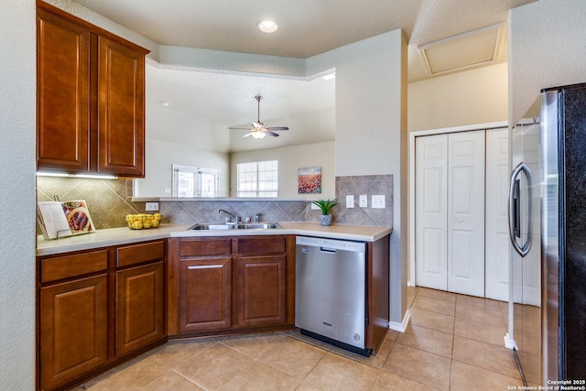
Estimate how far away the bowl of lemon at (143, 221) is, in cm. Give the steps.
Edges: (126, 222), (161, 219)
Actual size ≈ 31.1 cm
Size in the image = sqrt((161 - 126)^2 + (222 - 219)^2) = 35 px
Focal length ≈ 260 px
Depth = focal length * actual size / size in the image = 260 * 31.1 / 35 = 231.0 cm
